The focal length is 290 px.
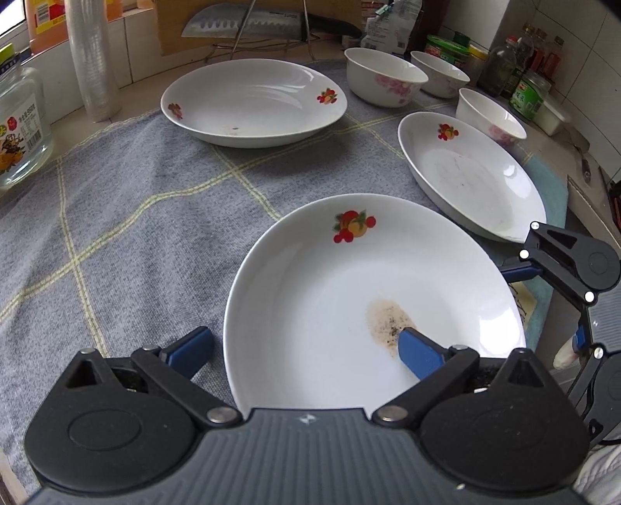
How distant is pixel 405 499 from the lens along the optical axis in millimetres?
32

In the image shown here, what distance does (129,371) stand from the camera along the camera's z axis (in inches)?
3.20

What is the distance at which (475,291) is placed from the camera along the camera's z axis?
171 mm

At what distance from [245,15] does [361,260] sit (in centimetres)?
32.3

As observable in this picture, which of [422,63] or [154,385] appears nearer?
[154,385]

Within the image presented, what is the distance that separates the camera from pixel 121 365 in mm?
83

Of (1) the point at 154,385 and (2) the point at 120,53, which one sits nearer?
(1) the point at 154,385

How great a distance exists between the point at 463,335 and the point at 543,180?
0.352m

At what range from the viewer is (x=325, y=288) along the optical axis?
16.6 cm

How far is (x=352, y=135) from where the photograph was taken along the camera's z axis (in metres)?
0.266

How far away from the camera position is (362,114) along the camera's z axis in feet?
0.965

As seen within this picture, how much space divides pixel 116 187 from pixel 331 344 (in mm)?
198

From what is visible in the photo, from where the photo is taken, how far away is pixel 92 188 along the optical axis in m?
0.184

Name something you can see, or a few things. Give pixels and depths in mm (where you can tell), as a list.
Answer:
- wire rack (243, 27)
- grey checked cloth (136, 217): 173 mm
- glass jar (19, 128)
- brown speckled stain (388, 320): 162 mm

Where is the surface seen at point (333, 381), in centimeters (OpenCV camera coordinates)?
(1.3, 6.2, 13.9)

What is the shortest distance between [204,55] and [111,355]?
1.369ft

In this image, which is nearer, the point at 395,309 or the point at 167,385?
the point at 167,385

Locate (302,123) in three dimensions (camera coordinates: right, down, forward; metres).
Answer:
(-0.004, -0.133, 0.260)
